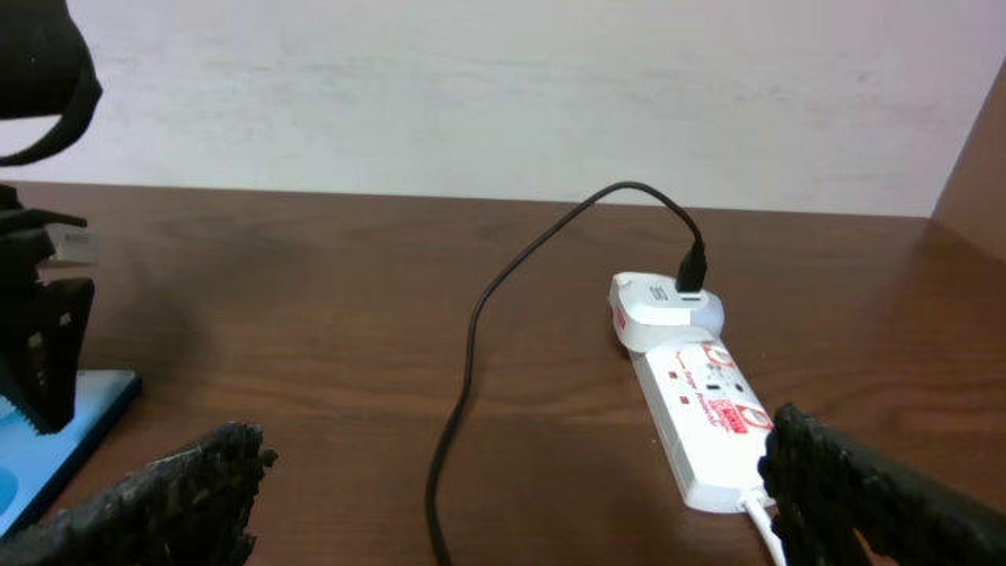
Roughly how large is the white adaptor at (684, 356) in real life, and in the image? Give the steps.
Physical size: about 15.9 cm
Endpoints: (652, 274), (744, 504)
Size in the image = sqrt((744 - 652)^2 + (504 - 274)^2) = 248 px
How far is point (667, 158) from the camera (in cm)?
59.7
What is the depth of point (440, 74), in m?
0.546
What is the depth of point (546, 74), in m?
0.547
